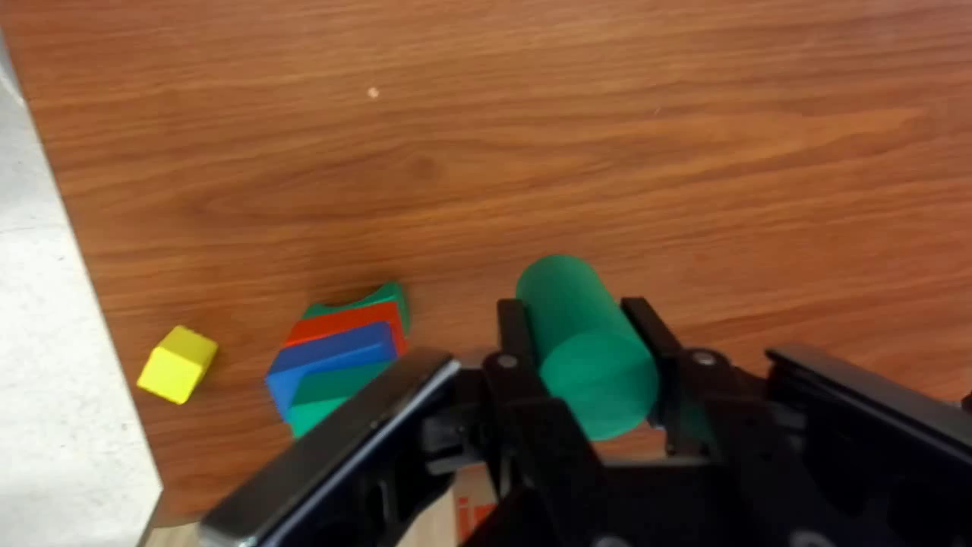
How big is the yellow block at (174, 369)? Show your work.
True size: about 4.0 cm
Endpoints: (162, 395), (194, 332)
Size in the image = sqrt((194 - 162)^2 + (395 - 332)^2) = 71 px
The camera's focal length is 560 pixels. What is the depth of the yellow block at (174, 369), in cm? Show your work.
Depth = focal length * true size / size in the image = 560 * 4.0 / 71 = 31.5 cm
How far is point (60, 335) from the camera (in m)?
1.092
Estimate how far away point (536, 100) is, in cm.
32.4
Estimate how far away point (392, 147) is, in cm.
32.4
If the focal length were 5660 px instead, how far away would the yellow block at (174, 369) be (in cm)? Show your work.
Depth = focal length * true size / size in the image = 5660 * 4.0 / 71 = 318.9 cm
